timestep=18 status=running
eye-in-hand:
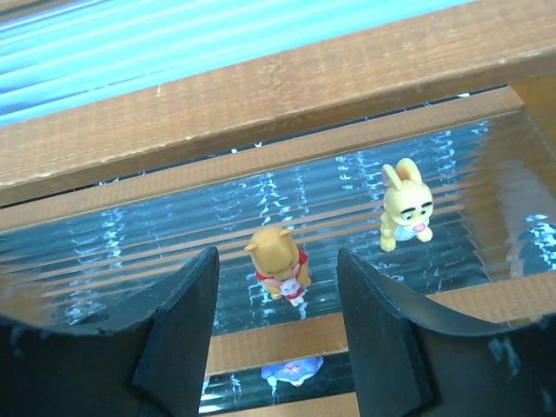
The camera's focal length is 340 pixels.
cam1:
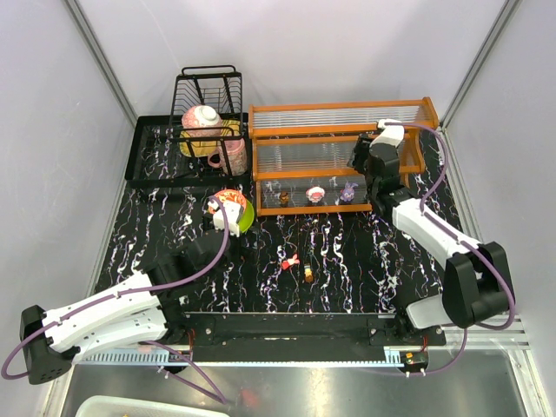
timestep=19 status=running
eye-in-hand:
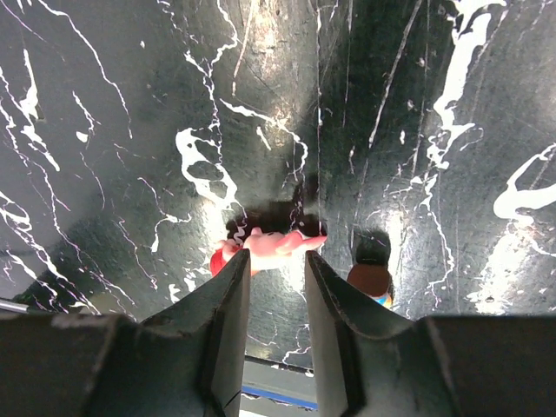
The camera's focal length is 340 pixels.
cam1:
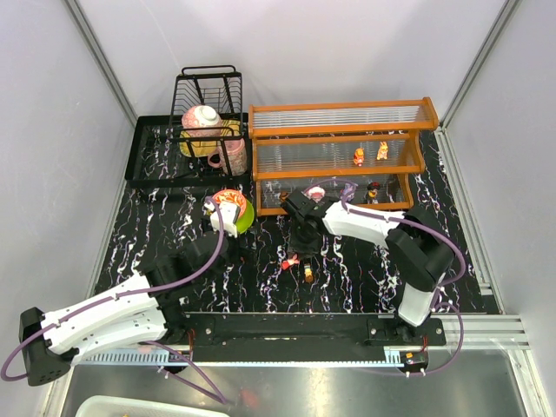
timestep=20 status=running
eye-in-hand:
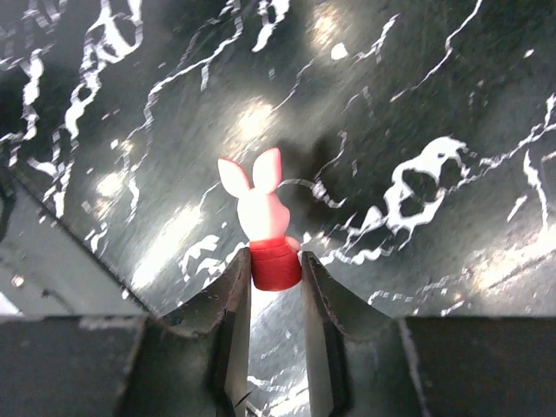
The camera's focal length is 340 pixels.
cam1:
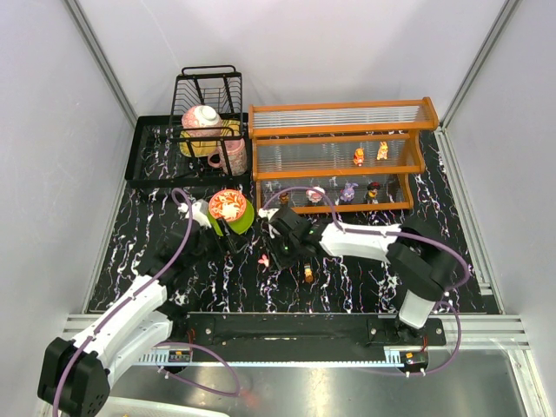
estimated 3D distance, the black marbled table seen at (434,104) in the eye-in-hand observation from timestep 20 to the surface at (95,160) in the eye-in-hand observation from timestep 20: 18 cm
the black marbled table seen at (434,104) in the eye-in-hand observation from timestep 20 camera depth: 13 cm
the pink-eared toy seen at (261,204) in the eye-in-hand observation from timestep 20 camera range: 13 cm
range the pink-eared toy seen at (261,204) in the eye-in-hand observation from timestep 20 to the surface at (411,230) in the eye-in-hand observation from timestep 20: 7 cm
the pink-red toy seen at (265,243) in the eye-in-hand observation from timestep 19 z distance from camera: 15 cm
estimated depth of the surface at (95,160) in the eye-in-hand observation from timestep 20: 20 cm
